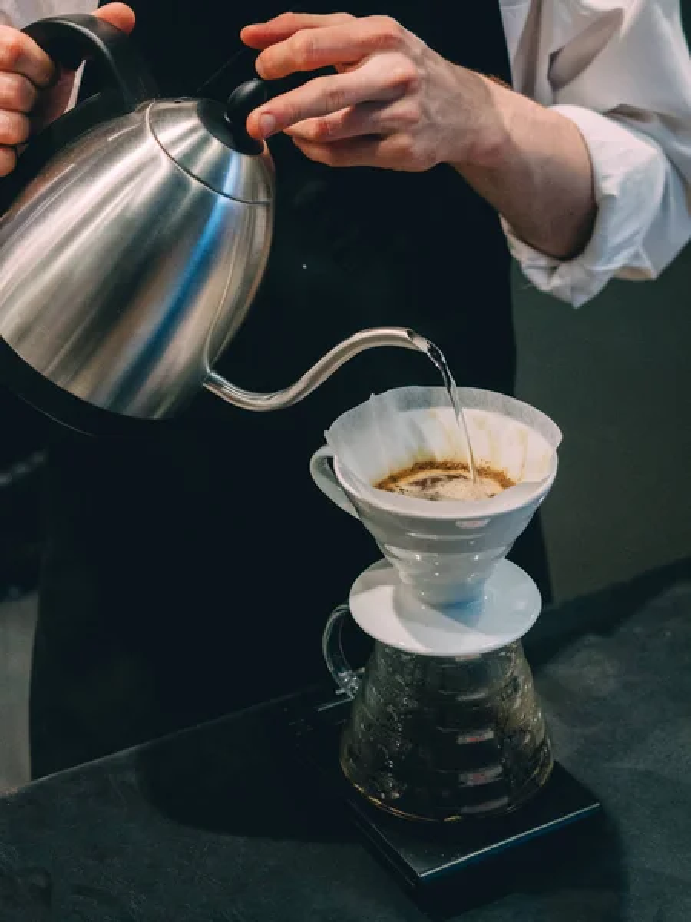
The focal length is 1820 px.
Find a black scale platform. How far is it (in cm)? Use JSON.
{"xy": [461, 841], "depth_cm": 95.3}
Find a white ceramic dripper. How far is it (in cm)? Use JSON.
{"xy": [424, 526], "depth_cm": 88.9}
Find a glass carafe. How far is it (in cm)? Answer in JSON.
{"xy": [441, 730], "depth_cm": 96.0}
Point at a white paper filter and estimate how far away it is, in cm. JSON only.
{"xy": [443, 440], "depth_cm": 98.1}
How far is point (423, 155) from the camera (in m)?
0.980
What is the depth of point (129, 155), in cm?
86.7
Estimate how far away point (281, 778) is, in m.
1.024
